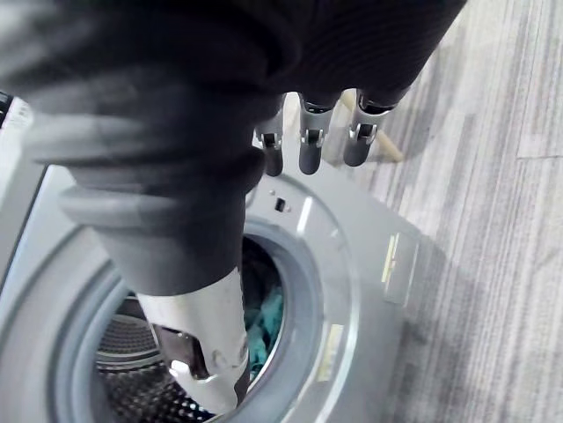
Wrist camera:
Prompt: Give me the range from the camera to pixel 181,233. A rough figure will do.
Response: It's about 0.05m away.

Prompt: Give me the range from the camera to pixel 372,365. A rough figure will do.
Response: It's about 0.50m away.

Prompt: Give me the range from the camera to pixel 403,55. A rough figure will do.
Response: It's about 0.07m away.

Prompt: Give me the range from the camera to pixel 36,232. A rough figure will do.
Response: It's about 0.20m away.

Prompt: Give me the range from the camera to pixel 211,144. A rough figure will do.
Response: It's about 0.04m away.

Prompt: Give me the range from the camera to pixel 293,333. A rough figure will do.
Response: It's about 0.44m away.

